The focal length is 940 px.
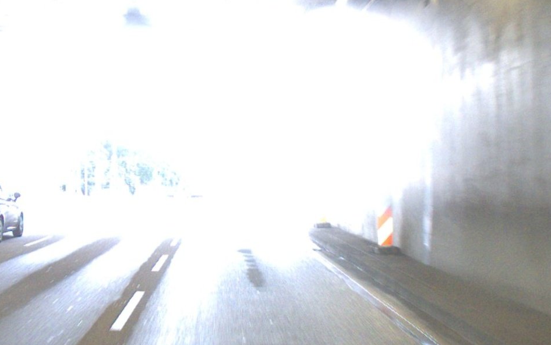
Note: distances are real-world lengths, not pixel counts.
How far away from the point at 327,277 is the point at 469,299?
3914 millimetres

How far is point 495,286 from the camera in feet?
37.6

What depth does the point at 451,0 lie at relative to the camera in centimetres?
1373

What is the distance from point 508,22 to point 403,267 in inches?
172

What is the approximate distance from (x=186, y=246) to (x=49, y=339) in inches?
452

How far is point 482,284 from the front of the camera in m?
11.9

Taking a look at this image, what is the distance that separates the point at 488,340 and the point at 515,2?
403 centimetres

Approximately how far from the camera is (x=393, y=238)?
1769 cm

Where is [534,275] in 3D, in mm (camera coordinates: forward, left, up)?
(10206, -2785, -1056)

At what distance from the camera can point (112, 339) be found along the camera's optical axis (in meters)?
8.82

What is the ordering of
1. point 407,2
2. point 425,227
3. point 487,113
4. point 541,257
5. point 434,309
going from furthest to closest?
point 407,2 > point 425,227 > point 487,113 > point 434,309 > point 541,257

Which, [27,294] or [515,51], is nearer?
[515,51]

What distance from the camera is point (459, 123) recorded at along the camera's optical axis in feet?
44.3

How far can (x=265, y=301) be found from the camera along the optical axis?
11.5 m

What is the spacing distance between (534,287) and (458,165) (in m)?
3.63

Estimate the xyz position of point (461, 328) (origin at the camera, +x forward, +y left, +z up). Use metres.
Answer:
(9.44, -1.85, -1.49)

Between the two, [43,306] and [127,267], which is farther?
[127,267]

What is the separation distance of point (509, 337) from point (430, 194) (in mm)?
7290

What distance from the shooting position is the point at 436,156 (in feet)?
48.9

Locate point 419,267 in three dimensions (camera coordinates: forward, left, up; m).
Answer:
(13.99, -2.12, -1.34)

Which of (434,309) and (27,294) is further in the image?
(27,294)

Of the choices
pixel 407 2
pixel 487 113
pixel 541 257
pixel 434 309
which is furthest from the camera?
pixel 407 2

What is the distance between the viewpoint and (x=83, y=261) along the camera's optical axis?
16907 mm
